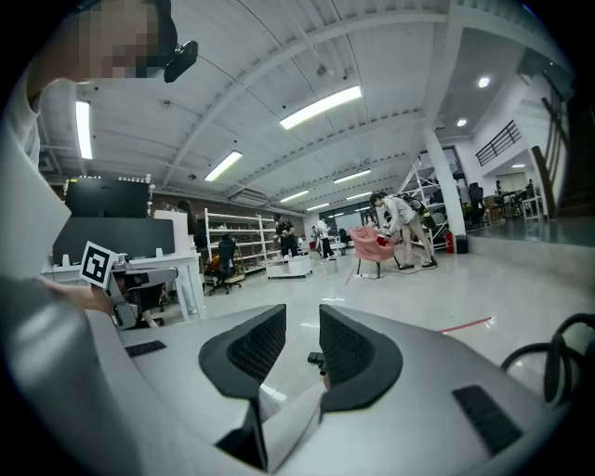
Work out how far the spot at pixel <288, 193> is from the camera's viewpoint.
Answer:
530.2 cm
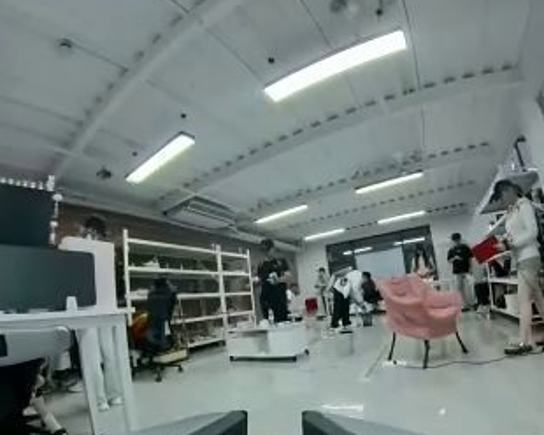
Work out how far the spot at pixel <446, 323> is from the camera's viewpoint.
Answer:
194.7 cm
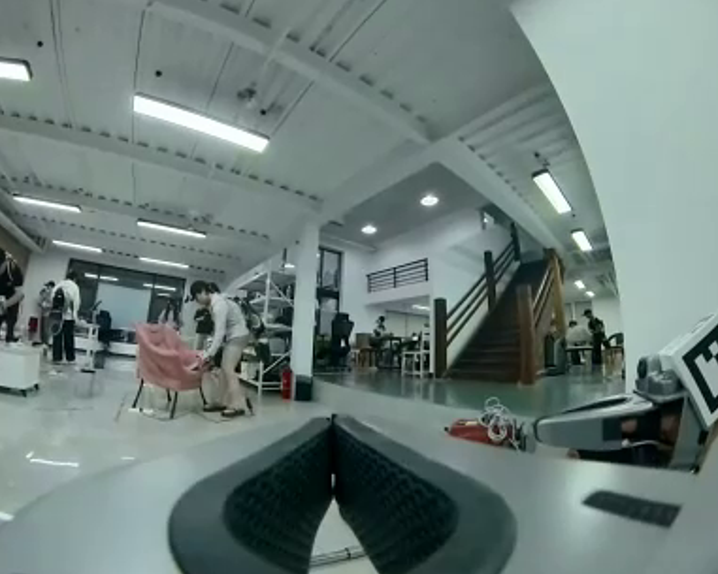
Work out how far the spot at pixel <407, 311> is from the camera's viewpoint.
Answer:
649.9 cm
